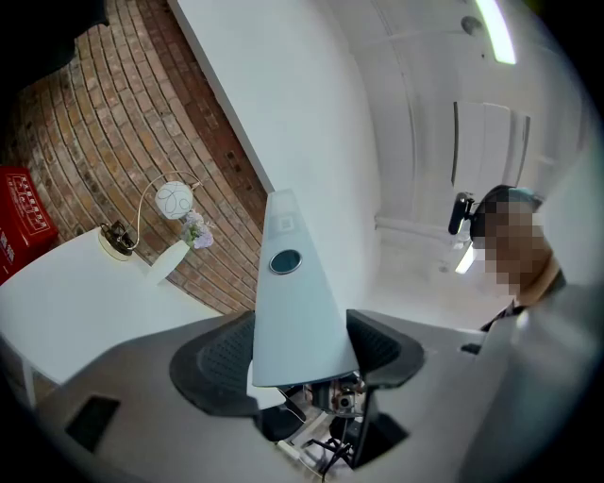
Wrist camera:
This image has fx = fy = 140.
Prompt: The round lamp near (176, 200) — depth?
[A] 37.1 centimetres [B] 21.1 centimetres
Response: A

Prompt: From this vantage point, how far off is the spot at (221, 127)?
[A] 54.7 centimetres [B] 32.8 centimetres
Response: A

Prompt: Pick the nearer of the spot at (283, 162) and the spot at (187, 169).
[A] the spot at (283, 162) [B] the spot at (187, 169)
Response: B

Prompt: What's the distance to the spot at (174, 217) from the camera position?
[A] 40.1 centimetres [B] 14.6 centimetres [C] 66.4 centimetres [D] 24.2 centimetres
Response: A

Prompt: Find the depth of the spot at (253, 114).
[A] 23.7 centimetres [B] 10.9 centimetres [C] 111.5 centimetres [D] 51.4 centimetres
Response: D

Prompt: Find the depth of the spot at (332, 185).
[A] 107.0 centimetres [B] 182.0 centimetres
Response: A

Prompt: What's the distance from my viewpoint to the spot at (205, 248)?
[A] 65.1 centimetres [B] 100.8 centimetres
Response: A

